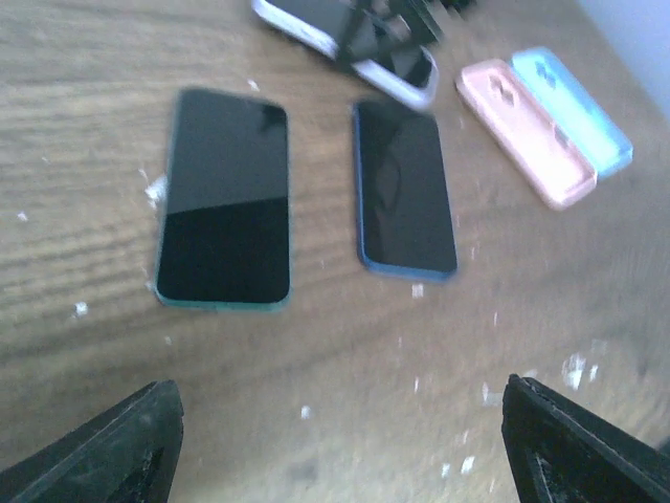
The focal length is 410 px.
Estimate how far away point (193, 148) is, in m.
0.244
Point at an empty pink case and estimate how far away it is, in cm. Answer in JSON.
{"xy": [523, 130], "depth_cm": 38.7}
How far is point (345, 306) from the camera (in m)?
0.244
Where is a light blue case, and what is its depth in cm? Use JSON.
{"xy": [575, 110], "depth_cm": 43.6}
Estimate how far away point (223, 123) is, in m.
0.259
